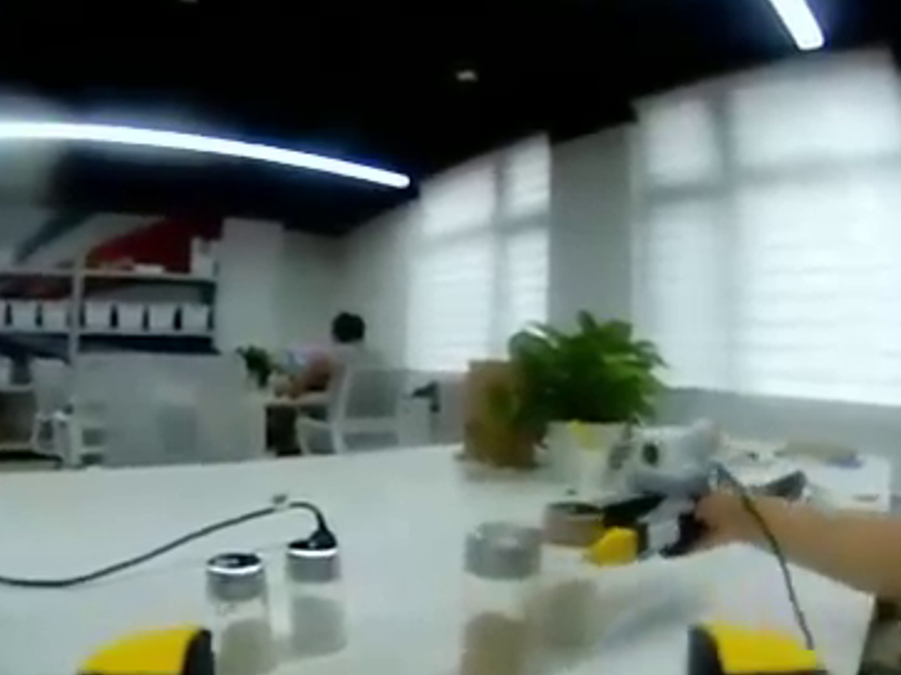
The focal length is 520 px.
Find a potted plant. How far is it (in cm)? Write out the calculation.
Location: (584, 380)
Endpoints: (525, 425), (632, 336)
Span in pixels = √((632 - 525)² + (425 - 336)²) = 139 px
True span ≈ 30.6 cm
Depth = focal length · true span / span in pixels = 520 · 30.6 / 139 = 114.5 cm
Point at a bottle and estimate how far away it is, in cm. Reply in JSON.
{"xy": [309, 562], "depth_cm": 38.2}
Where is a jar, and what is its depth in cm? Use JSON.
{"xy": [502, 549], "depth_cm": 33.7}
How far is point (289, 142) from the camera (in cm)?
382.0
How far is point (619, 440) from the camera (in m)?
1.097
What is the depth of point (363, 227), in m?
5.268
